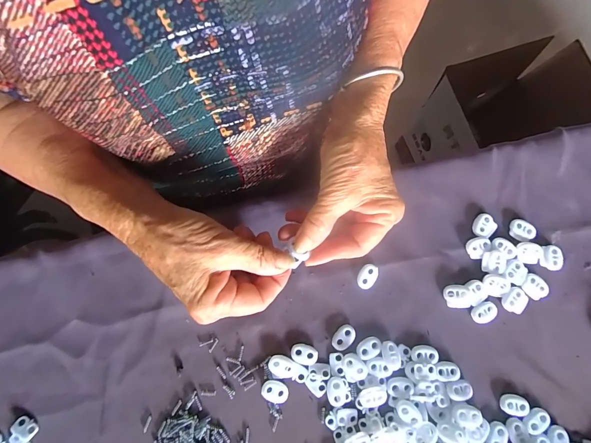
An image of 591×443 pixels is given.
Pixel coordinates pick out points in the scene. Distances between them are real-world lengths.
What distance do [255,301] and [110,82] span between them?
0.16m

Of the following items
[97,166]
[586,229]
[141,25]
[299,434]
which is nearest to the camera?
[141,25]

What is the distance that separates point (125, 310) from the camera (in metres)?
0.28

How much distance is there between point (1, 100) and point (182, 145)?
0.427 ft

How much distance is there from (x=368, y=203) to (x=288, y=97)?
9.8cm

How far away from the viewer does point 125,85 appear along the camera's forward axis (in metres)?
0.18

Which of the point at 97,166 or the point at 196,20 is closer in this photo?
the point at 196,20

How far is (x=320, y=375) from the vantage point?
265 mm

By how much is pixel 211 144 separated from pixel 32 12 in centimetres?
12.9

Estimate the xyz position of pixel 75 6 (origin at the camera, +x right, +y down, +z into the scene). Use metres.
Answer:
(-0.099, -0.097, 0.142)

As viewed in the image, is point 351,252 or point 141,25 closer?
point 141,25

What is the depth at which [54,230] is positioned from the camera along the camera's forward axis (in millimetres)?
622

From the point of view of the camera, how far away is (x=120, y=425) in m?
0.26

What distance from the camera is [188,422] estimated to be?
0.26 meters

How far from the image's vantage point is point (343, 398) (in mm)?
260

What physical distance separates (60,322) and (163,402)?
0.371 feet

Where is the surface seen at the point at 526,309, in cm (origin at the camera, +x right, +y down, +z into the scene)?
(20.4, 7.8, 28.0)

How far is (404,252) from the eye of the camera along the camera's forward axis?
0.956 feet

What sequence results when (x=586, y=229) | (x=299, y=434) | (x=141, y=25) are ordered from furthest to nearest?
(x=586, y=229) → (x=299, y=434) → (x=141, y=25)

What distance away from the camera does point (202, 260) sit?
0.21m

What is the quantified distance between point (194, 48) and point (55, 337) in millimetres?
262

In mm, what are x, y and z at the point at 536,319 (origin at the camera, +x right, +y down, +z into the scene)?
(212, 86, 278)

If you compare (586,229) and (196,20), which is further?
(586,229)
